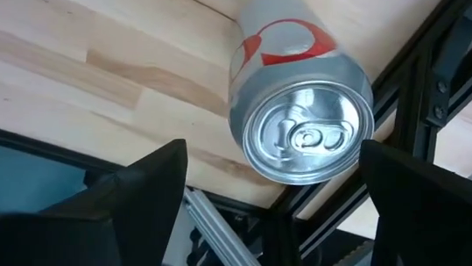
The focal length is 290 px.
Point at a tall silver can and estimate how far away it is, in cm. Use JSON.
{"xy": [301, 120], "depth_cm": 11.4}
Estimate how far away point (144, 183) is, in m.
0.071
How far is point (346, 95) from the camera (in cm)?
11.1
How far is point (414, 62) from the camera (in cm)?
21.1
